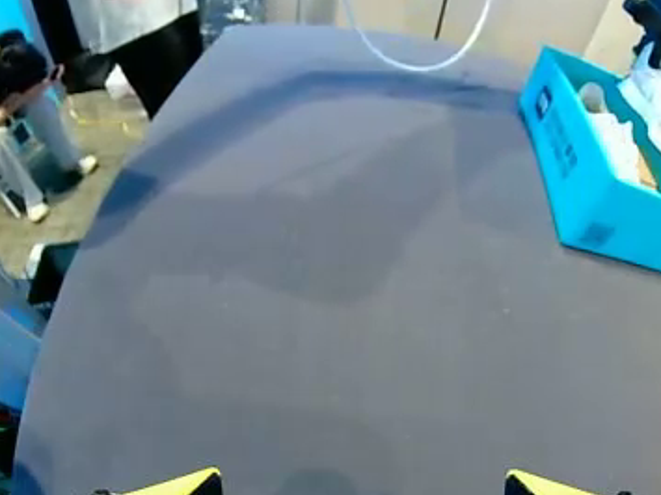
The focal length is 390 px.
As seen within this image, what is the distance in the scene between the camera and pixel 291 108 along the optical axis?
0.618 m

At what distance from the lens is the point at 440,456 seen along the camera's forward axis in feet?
1.039

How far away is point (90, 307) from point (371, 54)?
683 millimetres

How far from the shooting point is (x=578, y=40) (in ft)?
4.466

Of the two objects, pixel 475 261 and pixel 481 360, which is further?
pixel 475 261

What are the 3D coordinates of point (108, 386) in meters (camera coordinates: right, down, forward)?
(-0.240, 0.133, 0.352)

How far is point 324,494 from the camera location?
11.71 inches

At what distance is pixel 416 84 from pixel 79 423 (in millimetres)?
733

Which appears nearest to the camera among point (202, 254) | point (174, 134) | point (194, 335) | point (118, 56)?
point (194, 335)

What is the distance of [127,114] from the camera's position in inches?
76.22

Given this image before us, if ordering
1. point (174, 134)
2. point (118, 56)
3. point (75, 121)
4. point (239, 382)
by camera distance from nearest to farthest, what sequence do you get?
point (239, 382), point (174, 134), point (118, 56), point (75, 121)

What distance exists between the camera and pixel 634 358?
1.228 ft

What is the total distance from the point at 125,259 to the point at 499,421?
46.8 cm

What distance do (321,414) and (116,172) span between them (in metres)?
1.730

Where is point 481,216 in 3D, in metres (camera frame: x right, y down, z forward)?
(0.196, -0.046, 0.491)

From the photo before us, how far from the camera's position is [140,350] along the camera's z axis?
0.376 m

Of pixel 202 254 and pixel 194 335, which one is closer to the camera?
pixel 194 335

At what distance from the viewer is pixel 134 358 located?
0.371 meters

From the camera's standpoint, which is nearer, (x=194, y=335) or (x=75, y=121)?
(x=194, y=335)

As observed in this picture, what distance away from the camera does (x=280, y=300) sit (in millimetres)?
412

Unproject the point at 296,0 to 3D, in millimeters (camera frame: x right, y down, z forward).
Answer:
(-216, -1418, 1907)

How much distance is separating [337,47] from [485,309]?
63.7 centimetres

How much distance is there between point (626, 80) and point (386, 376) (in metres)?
0.639
